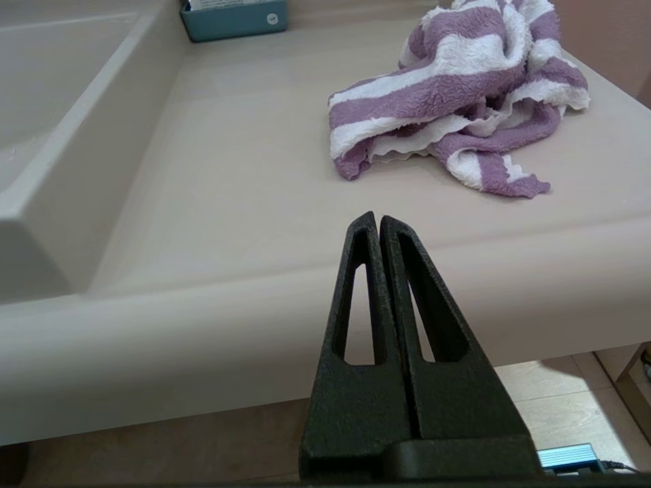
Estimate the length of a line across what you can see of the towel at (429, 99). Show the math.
True span ≈ 18.4 cm
Edge pixels: (329, 99), (590, 99)
Span in pixels = 590 − 329 = 261 px
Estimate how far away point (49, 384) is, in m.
0.212
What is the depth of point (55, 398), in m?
0.218
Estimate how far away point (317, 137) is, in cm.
31.2
